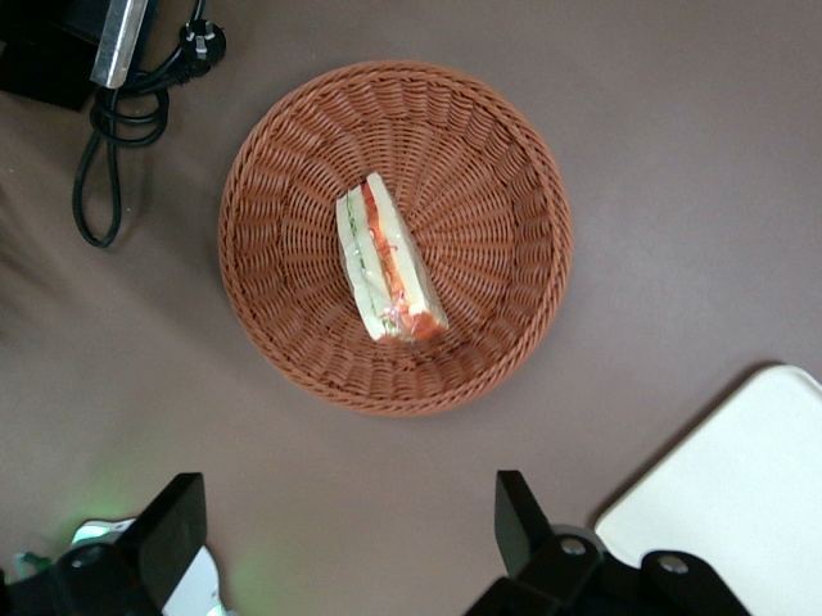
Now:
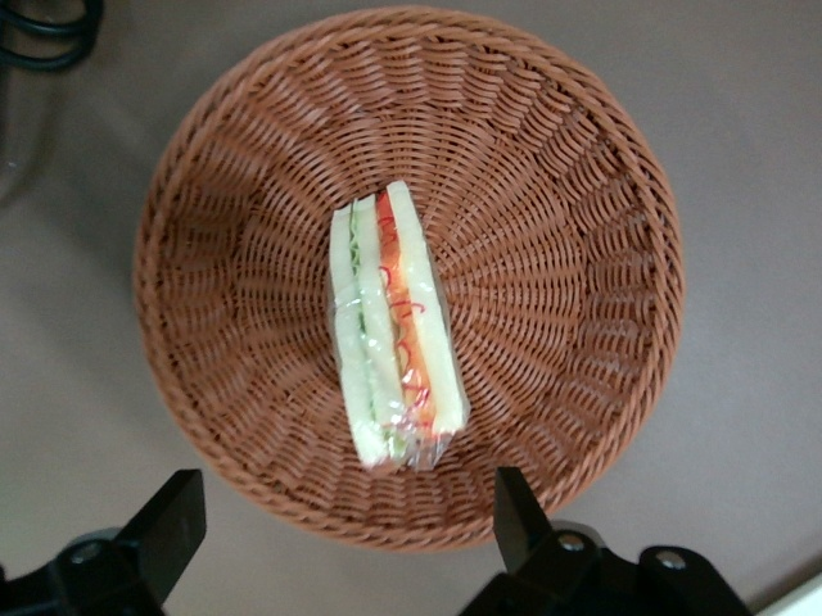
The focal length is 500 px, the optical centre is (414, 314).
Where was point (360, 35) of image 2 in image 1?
[331, 87]
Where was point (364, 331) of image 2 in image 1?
[363, 268]
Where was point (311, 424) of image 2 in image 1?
[347, 346]
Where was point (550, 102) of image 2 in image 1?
[459, 104]
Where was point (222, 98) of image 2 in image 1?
[255, 142]
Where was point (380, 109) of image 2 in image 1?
[355, 127]
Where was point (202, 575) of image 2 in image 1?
[294, 466]
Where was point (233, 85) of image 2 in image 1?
[260, 133]
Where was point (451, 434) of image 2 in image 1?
[419, 313]
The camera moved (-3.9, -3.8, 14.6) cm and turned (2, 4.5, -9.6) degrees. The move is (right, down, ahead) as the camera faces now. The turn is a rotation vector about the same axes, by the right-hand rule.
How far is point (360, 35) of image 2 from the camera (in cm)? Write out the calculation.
Same point in image 1: (331, 87)
Lens distortion: small
With the camera's turn undone = (331, 87) rotated by (-2, -4.5, 9.6) degrees = (330, 91)
Parallax in y = 91 - 35 = 56 px
Pixels from centre = 91 - 314 = -223 px
Depth = (focal length * move down - pixels from centre * move ahead) / parallax = (500 * (-3.8) - (-223) * 14.6) / 56 = (-1900 - (-3255.8)) / 56 = 1355.8 / 56 = 24.2 cm
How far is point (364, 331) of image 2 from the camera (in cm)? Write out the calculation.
Same point in image 1: (363, 268)
Lens distortion: small
With the camera's turn undone = (363, 268) rotated by (-2, -4.5, 9.6) degrees = (330, 274)
Parallax in y = 274 - 331 = -57 px
Pixels from centre = 274 - 314 = -40 px
Depth = (focal length * move down - pixels from centre * move ahead) / parallax = (500 * (-3.8) - (-40) * 14.6) / (-57) = (-1900 - (-584)) / (-57) = -1316 / (-57) = 23.1 cm
